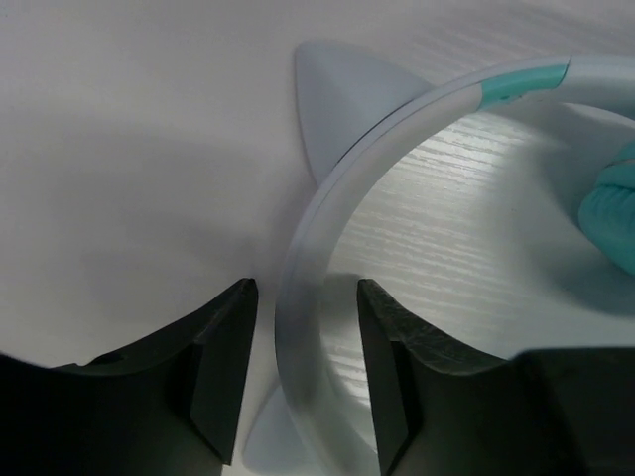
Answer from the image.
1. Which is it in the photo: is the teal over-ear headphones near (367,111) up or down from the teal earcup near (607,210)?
up
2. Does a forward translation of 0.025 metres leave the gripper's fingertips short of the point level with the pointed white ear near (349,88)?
yep
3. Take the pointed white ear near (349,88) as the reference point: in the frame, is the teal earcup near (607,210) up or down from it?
down
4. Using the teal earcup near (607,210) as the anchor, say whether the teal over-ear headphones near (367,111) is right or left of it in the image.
left
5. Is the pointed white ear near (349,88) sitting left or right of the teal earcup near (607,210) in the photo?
left
